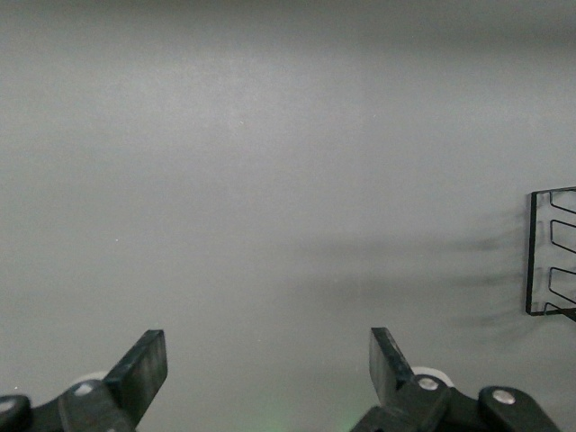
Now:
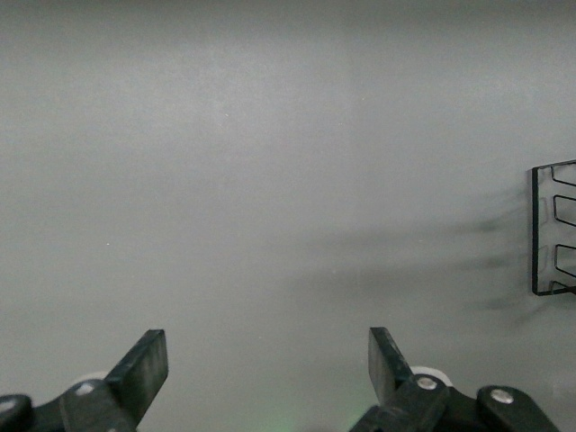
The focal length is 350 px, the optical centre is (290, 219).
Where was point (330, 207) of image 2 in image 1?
[336, 217]
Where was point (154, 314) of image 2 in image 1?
[157, 311]
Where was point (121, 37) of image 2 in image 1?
[145, 41]
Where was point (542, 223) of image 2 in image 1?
[538, 246]
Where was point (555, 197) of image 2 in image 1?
[552, 221]
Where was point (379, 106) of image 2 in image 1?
[389, 124]
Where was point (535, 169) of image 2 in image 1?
[534, 193]
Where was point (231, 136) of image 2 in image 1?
[245, 143]
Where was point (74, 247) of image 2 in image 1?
[83, 240]
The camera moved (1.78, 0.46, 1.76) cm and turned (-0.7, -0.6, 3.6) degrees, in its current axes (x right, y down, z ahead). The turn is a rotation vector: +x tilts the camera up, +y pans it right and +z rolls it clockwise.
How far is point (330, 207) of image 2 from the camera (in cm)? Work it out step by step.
Match in image 1: (336, 217)
Lens distortion: small
Corrected for the turn = (336, 217) rotated by (0.7, 0.6, -3.6) degrees = (339, 210)
Parallax in x = 339 - 330 = 9 px, too small to triangulate
Depth ≈ 59.1 cm
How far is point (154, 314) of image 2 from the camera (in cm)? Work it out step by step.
Match in image 1: (157, 311)
Lens distortion: small
Corrected for the turn = (157, 311) rotated by (0.7, 0.6, -3.6) degrees = (167, 314)
Parallax in x = 167 - 154 = 13 px
Pixels from centre = 167 - 290 = -123 px
Depth = (focal length · move right - pixels from centre · move ahead) / parallax = (350 · 1.78 - (-123) · 1.76) / 13 = (623 - (-216.48)) / 13 = 839.48 / 13 = 64.6 cm
